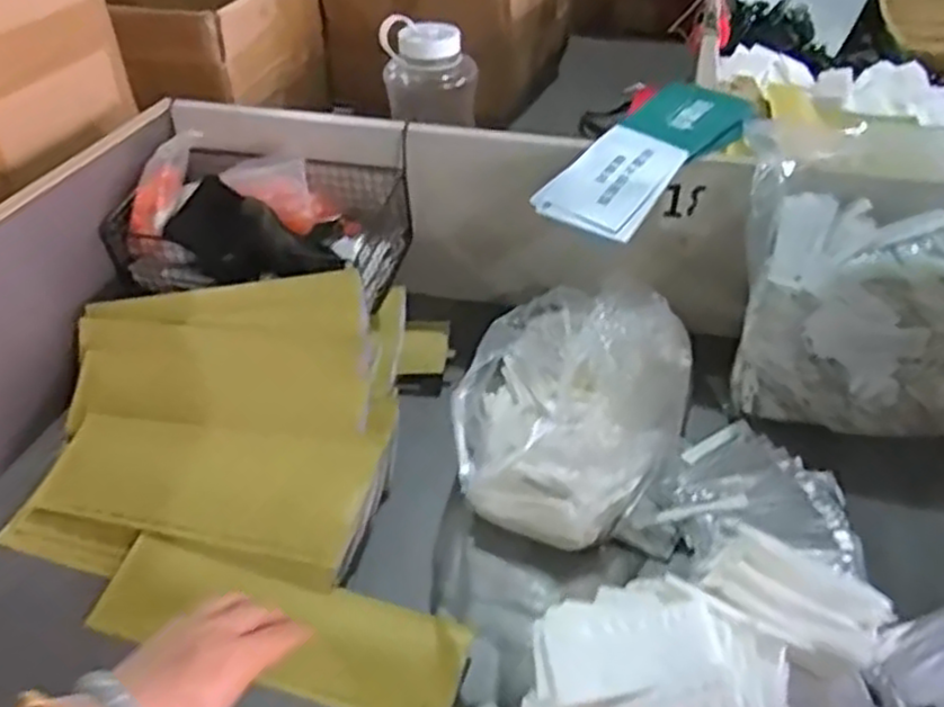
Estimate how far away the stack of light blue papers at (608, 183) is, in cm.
73.0
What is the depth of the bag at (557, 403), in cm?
67.4
